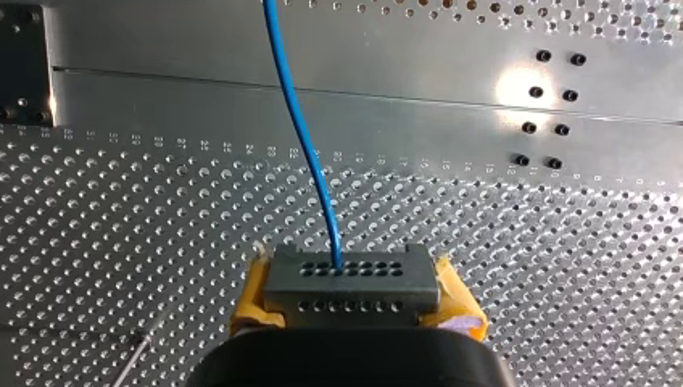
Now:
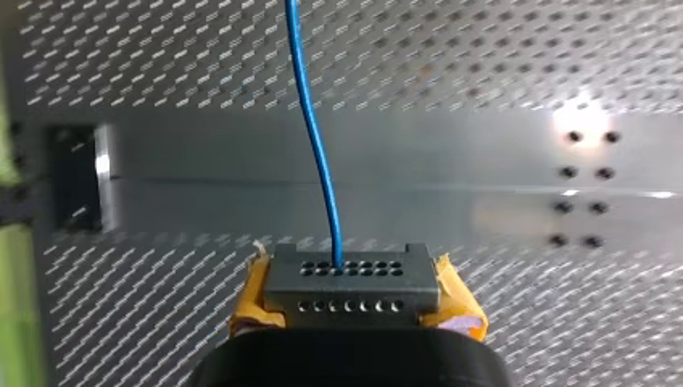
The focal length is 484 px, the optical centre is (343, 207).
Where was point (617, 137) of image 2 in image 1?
[584, 60]
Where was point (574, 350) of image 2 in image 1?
[529, 269]
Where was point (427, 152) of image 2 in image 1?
[399, 62]
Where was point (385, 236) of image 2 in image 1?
[351, 148]
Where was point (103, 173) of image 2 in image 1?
[49, 62]
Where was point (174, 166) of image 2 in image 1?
[130, 60]
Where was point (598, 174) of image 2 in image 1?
[563, 96]
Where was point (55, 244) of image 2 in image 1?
out of view
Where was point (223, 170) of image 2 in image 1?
[183, 67]
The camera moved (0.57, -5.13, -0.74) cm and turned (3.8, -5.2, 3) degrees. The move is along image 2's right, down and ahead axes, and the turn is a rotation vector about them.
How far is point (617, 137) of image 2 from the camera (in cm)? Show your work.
Match in image 1: (584, 60)
Lens distortion: small
Corrected for the turn = (584, 60) rotated by (-3.8, 5.2, -3) degrees = (629, 74)
Parallax in y = 74 − 137 = -63 px
Pixels from centre = 74 − 207 = -133 px
Depth = (focal length × move down − pixels from centre × move ahead) / parallax = (484 × (-5.13) − (-133) × (-0.74)) / (-63) = (-2482.92 − 98.42) / (-63) = -2581.34 / (-63) = 41.0 cm
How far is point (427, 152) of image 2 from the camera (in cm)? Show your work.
Match in image 1: (399, 62)
Lens distortion: small
Corrected for the turn = (399, 62) rotated by (-3.8, 5.2, -3) degrees = (436, 91)
Parallax in y = 91 − 152 = -61 px
Pixels from centre = 91 − 207 = -116 px
Depth = (focal length × move down − pixels from centre × move ahead) / parallax = (484 × (-5.13) − (-116) × (-0.74)) / (-61) = (-2482.92 − 85.84) / (-61) = -2568.76 / (-61) = 42.1 cm
